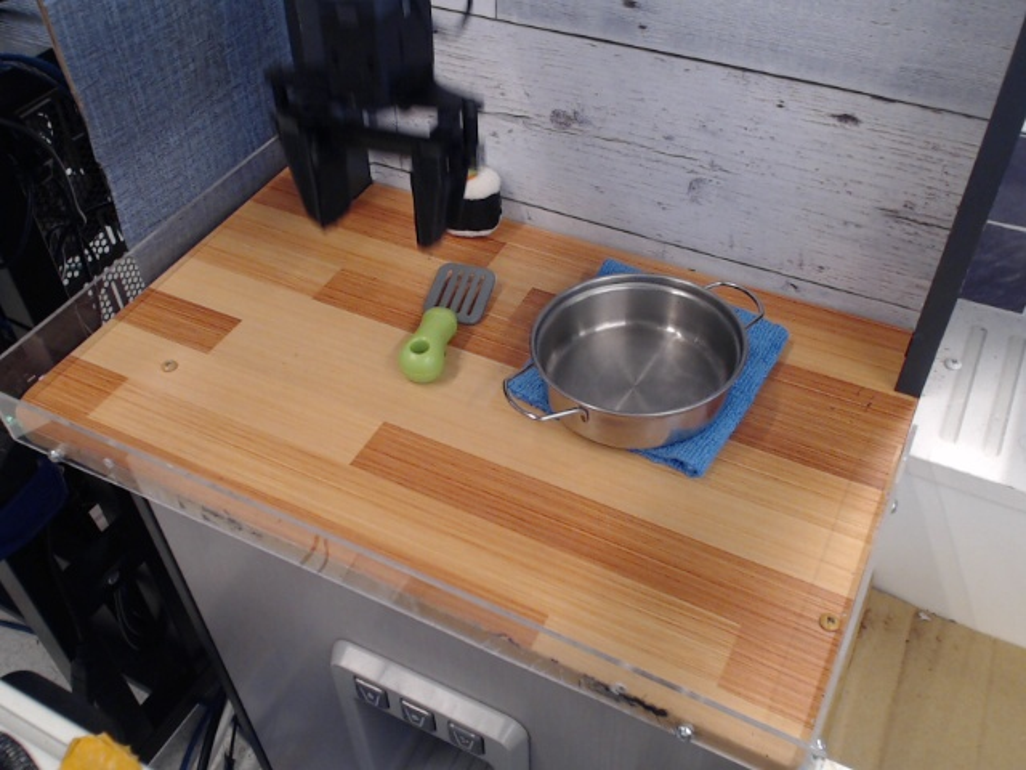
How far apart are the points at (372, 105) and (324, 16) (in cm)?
3.8
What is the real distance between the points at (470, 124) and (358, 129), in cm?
5.5
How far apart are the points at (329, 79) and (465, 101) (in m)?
0.058
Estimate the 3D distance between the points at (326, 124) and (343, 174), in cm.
3.3
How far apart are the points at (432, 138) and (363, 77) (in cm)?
3.7
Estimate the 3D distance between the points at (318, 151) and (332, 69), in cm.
4.4
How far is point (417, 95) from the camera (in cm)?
40.9
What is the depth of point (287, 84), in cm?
42.2
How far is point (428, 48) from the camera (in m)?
0.426
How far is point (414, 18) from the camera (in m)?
0.408
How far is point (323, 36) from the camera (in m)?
0.395
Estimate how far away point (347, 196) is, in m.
0.468
